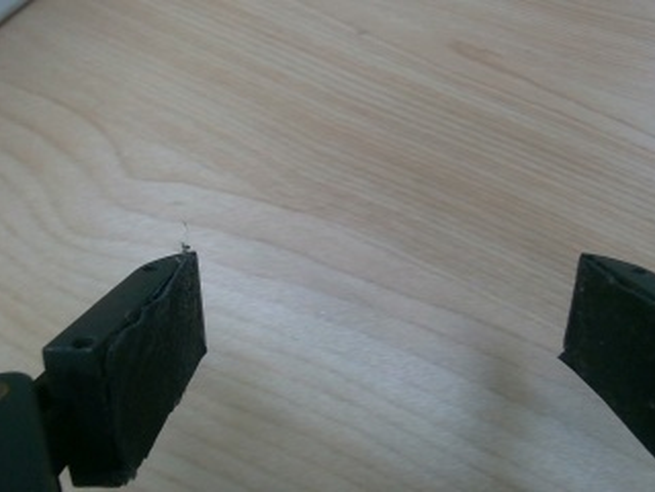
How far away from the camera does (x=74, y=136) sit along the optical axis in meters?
0.158

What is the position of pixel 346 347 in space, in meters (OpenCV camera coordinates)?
(0.005, 0.028, 0.122)

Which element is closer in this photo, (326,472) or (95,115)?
(326,472)

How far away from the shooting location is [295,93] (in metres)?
0.162

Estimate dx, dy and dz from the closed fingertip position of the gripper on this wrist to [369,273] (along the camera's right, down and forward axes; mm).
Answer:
(-1, 2, 19)

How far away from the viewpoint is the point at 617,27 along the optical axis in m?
0.171

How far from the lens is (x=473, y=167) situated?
146 millimetres

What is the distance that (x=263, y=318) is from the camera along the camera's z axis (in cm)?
12.6

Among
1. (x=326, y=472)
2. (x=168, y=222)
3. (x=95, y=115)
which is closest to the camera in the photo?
(x=326, y=472)

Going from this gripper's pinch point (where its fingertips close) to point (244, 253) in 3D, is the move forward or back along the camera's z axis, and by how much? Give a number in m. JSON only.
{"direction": "forward", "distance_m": 0.024}

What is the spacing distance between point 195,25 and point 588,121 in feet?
0.506

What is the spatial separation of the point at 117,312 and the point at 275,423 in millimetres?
60

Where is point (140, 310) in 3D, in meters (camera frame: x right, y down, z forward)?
(-0.029, 0.010, 0.071)

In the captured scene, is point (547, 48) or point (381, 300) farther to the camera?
point (547, 48)

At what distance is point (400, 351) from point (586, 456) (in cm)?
5.2

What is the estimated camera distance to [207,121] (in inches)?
6.23

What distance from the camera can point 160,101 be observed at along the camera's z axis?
163mm

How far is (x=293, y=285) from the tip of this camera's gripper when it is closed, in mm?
30

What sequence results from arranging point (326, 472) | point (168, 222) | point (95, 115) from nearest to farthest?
1. point (326, 472)
2. point (168, 222)
3. point (95, 115)

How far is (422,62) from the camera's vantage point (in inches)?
6.56

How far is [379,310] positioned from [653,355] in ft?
0.222

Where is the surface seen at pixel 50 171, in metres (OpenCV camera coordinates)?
(-0.093, -0.025, 0.152)

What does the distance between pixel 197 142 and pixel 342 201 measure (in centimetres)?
5.5

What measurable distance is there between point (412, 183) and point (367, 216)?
0.019m

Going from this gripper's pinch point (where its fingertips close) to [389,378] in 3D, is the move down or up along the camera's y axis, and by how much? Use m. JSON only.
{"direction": "down", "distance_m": 0.029}

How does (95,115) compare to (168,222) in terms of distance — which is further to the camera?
(95,115)

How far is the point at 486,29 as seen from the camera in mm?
173
